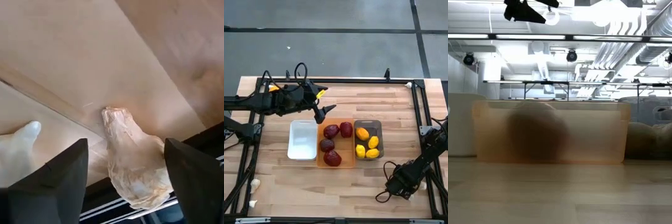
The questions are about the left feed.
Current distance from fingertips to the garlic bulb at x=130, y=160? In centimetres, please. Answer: ~0.7 centimetres
